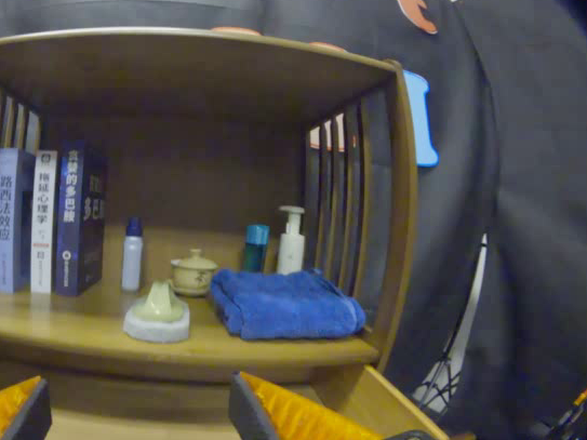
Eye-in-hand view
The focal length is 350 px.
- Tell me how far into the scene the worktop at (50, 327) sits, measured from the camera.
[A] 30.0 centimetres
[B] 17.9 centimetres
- [A]
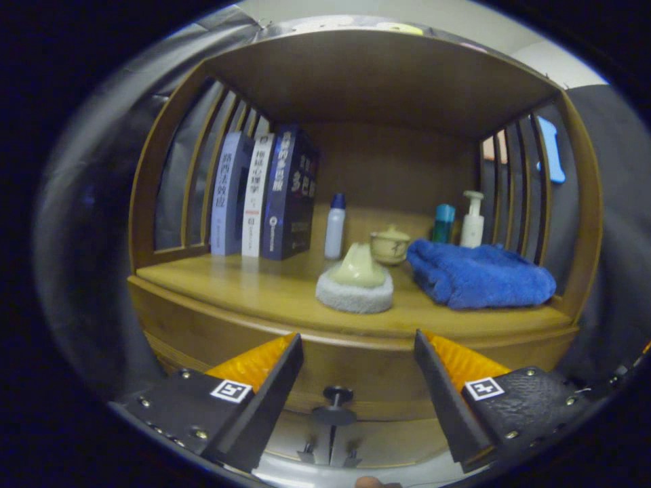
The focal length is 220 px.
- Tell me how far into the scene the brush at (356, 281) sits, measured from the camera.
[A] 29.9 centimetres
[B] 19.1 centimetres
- [B]
